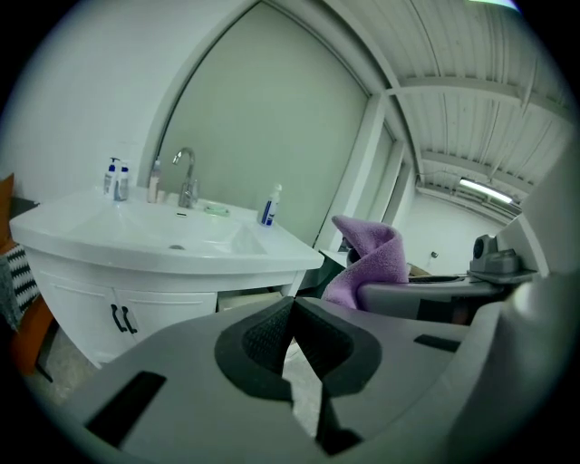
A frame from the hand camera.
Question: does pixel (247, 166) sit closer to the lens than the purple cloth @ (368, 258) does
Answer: no

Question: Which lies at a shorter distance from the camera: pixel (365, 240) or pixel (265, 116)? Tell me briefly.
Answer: Pixel (365, 240) is closest.

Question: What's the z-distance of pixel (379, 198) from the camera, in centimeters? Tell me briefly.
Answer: Close to 200 cm.

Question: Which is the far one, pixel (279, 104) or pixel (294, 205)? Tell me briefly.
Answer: My answer is pixel (294, 205).

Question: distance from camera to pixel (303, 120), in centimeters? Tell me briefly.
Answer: Close to 92 cm.

